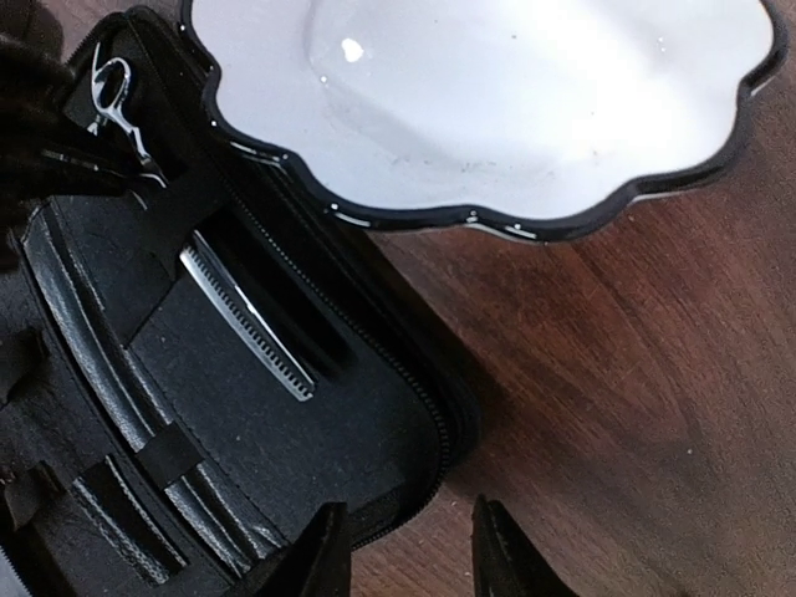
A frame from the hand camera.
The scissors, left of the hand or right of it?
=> Left
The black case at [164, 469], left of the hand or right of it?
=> Left
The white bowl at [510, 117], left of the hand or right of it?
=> Right
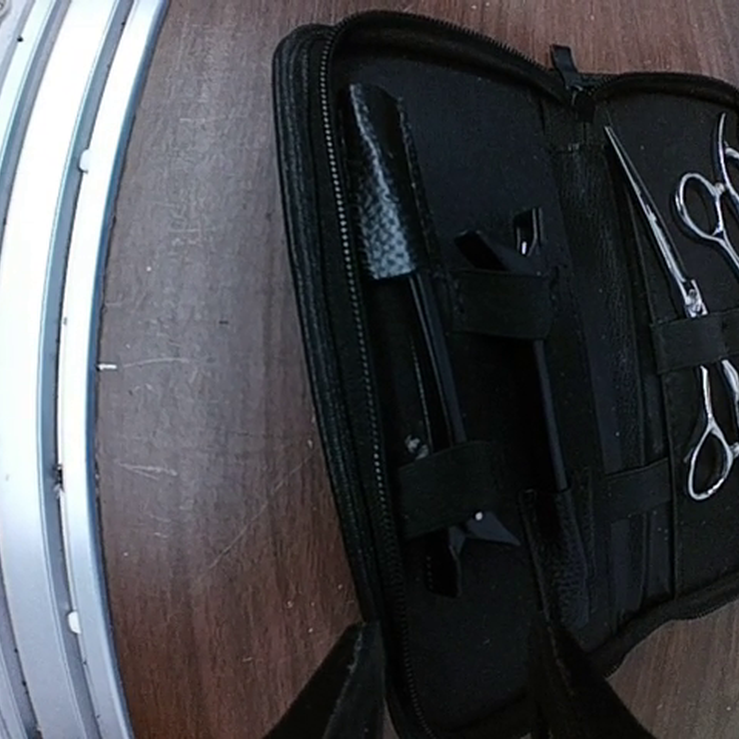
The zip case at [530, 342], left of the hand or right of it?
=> Right
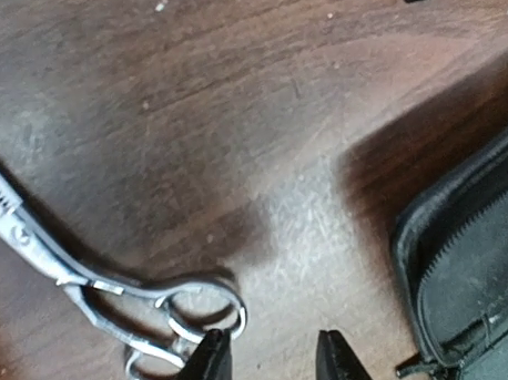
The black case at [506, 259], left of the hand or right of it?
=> Right
